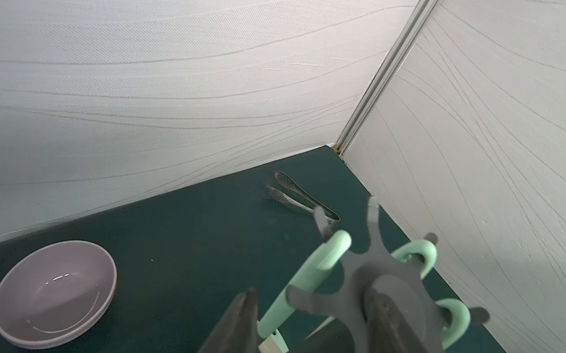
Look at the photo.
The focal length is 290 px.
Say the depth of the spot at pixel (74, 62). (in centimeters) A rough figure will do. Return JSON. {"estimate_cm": 34}
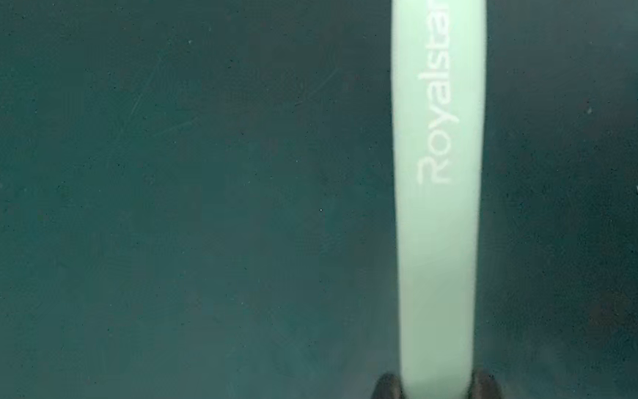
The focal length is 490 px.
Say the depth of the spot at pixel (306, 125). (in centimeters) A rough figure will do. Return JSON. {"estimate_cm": 28}
